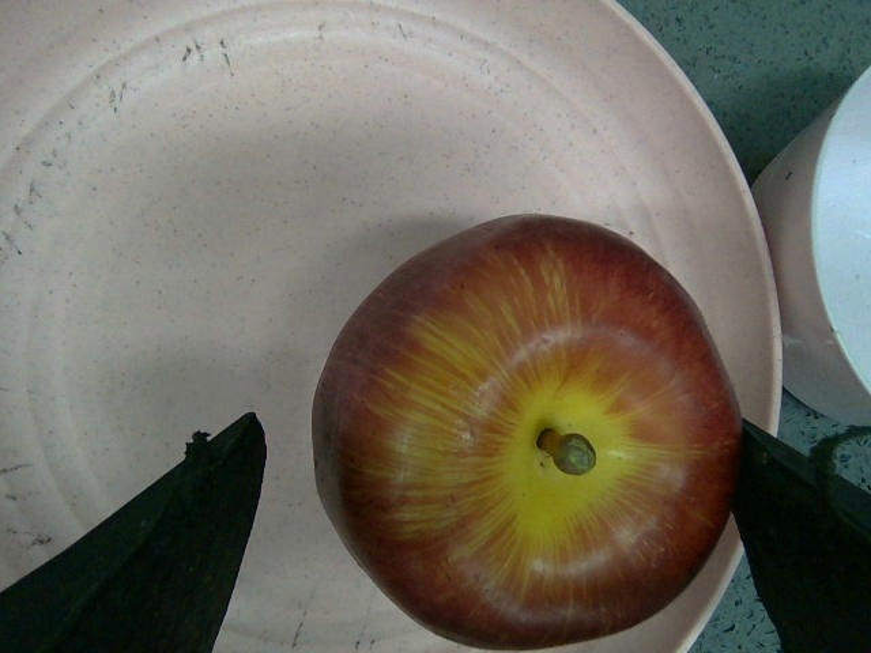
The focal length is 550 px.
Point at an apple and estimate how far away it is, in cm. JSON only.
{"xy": [527, 418], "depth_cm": 8.1}
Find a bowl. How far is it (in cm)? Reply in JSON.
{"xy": [811, 193], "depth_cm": 13.1}
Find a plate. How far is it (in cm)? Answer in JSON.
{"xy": [222, 166], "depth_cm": 14.9}
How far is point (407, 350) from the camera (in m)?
0.083
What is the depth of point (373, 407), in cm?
8.3
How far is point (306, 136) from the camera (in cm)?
15.4
